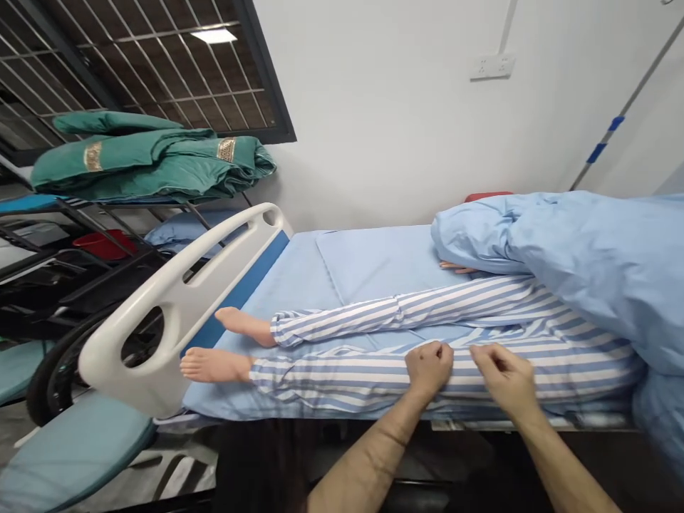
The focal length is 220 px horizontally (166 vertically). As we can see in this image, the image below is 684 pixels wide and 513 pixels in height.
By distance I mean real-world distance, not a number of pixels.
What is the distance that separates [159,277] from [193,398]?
358 millimetres

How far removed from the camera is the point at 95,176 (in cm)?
107.0

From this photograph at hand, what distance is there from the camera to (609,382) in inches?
13.17

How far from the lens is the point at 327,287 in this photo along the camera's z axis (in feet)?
2.524

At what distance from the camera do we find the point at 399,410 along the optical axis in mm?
318

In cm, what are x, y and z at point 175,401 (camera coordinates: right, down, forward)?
(-34.6, 40.5, 51.5)

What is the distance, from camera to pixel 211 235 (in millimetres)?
661

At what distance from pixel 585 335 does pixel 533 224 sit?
0.316 metres

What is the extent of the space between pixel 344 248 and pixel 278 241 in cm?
30.4

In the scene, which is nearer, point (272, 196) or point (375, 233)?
point (375, 233)

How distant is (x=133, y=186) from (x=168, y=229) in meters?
0.508

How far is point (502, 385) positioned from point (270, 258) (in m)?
0.878

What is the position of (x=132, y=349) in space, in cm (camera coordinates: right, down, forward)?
(-99.2, 58.9, 119.6)

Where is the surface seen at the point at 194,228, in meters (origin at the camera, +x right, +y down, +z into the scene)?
(-0.918, -0.233, 1.536)

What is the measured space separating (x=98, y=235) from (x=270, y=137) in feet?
4.520

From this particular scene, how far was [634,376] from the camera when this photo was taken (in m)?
0.327

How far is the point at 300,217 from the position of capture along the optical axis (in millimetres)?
1712

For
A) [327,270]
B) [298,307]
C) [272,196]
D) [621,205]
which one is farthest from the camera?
[272,196]

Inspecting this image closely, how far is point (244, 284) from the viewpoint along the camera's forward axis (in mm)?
780

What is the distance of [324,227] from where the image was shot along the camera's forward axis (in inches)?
63.25

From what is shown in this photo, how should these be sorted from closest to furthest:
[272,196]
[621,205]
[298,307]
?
[621,205] → [298,307] → [272,196]

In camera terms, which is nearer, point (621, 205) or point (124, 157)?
point (621, 205)

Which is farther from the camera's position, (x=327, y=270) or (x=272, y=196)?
(x=272, y=196)
